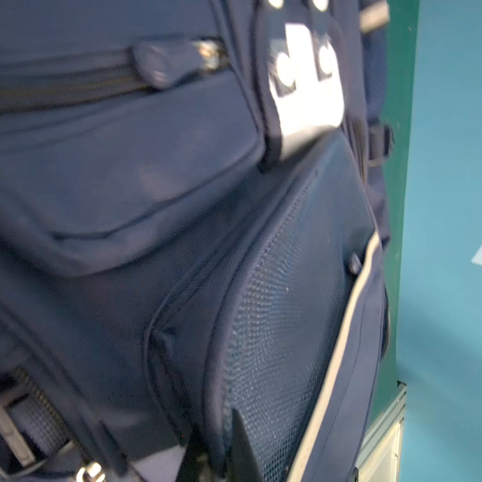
Suppose a sound pulse were emitted from the camera. Which would it hit later, the zip slider at 167,61 or the grey reflective strip at 320,409?
The grey reflective strip.

Plotting raw top-origin pixel (x, y) centers on a standard y-up chart, which point sits nearer the chart's top, the grey reflective strip at 320,409 or the zip slider at 167,61?
The grey reflective strip.

If crop_x is updated from the grey reflective strip at 320,409's center x to the zip slider at 167,61's center x, does the crop move toward the right or left?
Left.

Rotate the picture 270 degrees clockwise. Does the grey reflective strip at 320,409 end up below or above the zip slider at 167,61?
Above.

